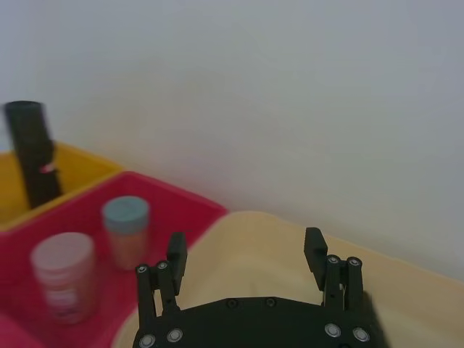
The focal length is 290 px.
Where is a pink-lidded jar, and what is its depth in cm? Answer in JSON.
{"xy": [63, 257], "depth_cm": 25.8}
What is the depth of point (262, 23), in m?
0.335
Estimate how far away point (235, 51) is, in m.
0.360
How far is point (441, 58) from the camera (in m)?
0.278
